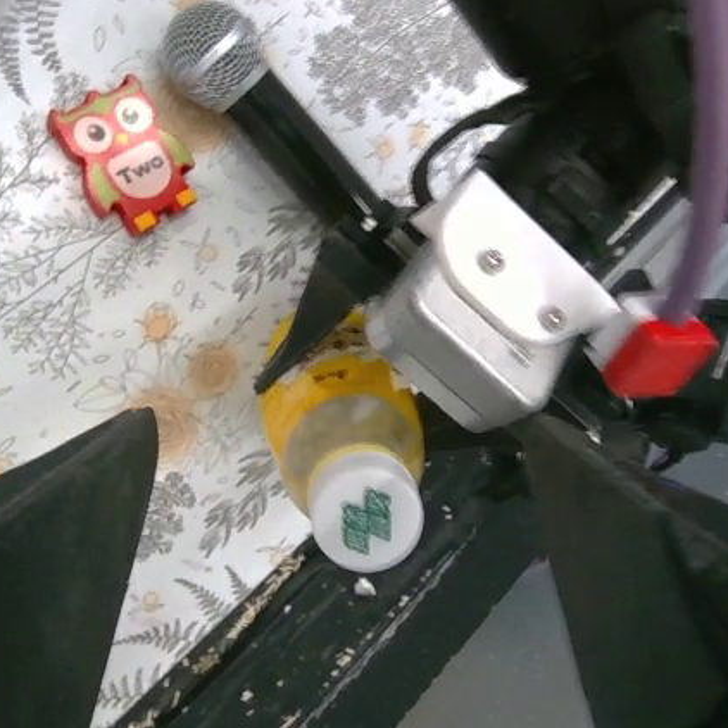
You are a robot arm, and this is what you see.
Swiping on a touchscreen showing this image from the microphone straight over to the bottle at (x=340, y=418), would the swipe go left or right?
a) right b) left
a
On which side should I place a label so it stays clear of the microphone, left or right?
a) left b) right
b
